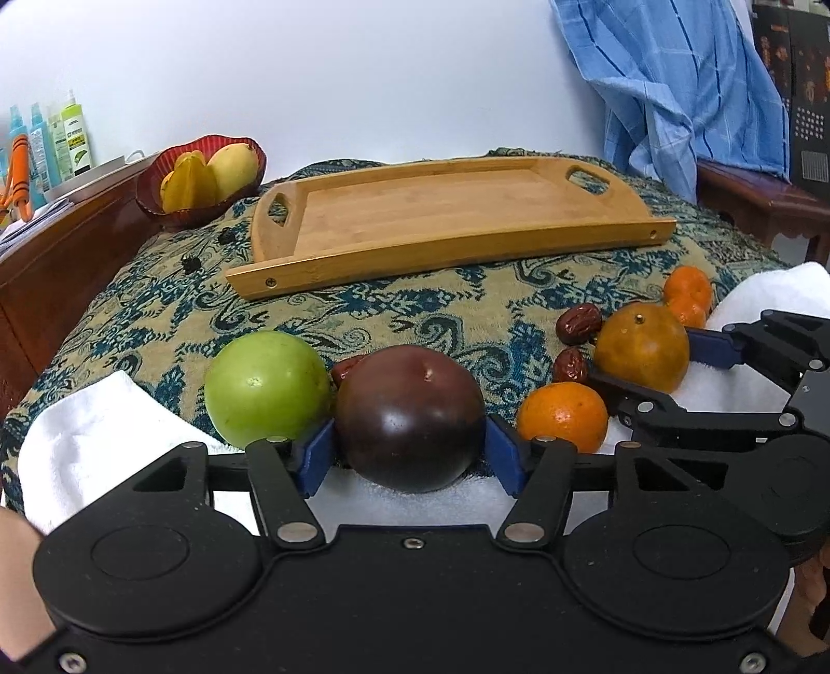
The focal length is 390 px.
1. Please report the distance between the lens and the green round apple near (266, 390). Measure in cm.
14.5 centimetres
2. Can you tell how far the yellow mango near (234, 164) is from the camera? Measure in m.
0.471 metres
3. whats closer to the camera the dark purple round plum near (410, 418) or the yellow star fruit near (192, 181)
the dark purple round plum
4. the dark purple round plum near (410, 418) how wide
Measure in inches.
2.2 inches
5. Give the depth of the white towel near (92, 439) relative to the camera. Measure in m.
0.157 metres
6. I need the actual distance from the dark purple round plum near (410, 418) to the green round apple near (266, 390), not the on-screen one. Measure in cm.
5.9 centimetres
